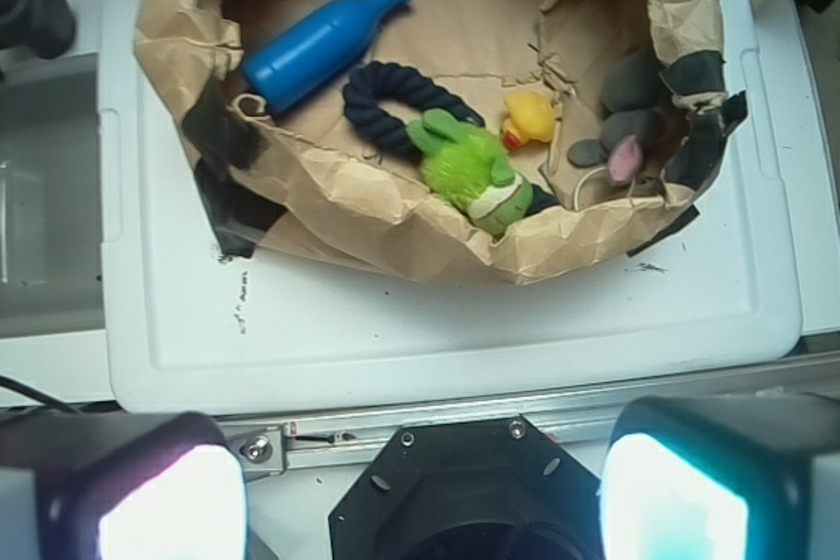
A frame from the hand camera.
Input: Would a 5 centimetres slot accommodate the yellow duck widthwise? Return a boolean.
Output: true
